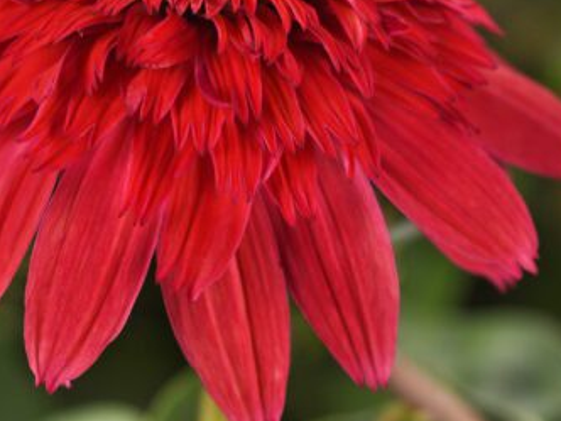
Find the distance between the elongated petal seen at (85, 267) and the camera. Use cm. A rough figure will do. Roughly 23 cm.
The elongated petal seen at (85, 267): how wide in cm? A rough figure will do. Roughly 1 cm.
